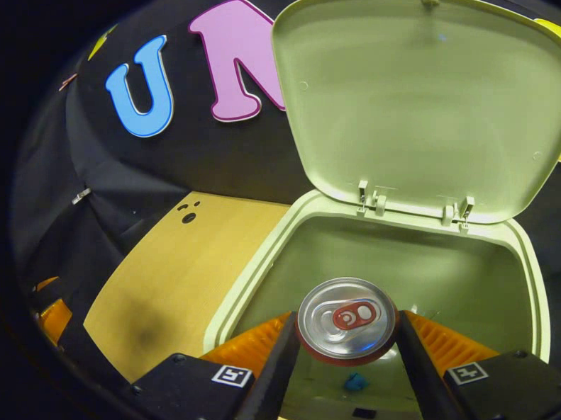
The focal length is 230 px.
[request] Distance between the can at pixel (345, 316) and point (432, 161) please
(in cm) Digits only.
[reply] 13.2
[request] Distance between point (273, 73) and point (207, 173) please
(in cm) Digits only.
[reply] 40.8
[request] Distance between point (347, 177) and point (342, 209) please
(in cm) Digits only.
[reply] 3.4
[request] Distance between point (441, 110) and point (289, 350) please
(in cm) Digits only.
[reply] 18.5
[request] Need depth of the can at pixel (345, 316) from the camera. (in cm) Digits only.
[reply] 11.7
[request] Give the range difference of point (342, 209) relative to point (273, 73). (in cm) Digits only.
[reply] -8.5
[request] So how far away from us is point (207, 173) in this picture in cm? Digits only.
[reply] 62.8
